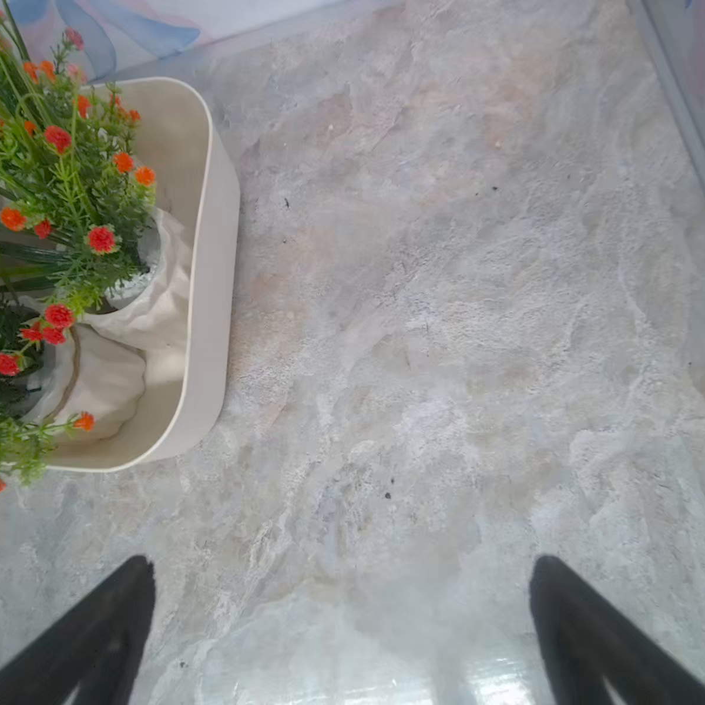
Lateral offset, tool tip to the red-blossomed pot near (92, 375), in m?
=> left 0.177 m
Give the horizontal offset in the image from the fingertips to the outer pot near (190, 417). I need it in m.
=> left 0.109 m
The outer pot near (190, 417): how far in front of the fingers, along the direction the hand points, in m?
=> about 0.158 m
How far ahead of the fingertips is the red-blossomed pot near (92, 375), measured along the gripper's pointing direction, in m?
=> about 0.172 m
